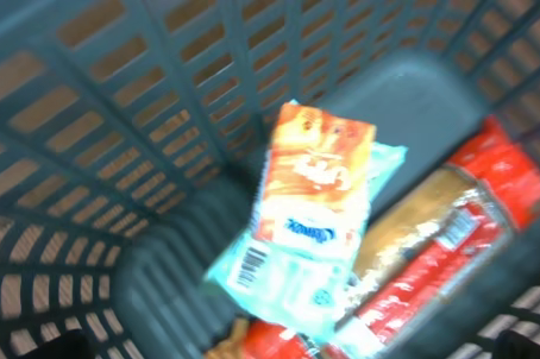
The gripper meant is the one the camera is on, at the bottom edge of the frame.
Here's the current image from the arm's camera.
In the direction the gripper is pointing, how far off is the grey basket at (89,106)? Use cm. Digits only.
10.0
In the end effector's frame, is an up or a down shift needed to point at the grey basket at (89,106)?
up
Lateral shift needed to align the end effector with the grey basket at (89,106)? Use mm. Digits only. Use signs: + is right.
-84
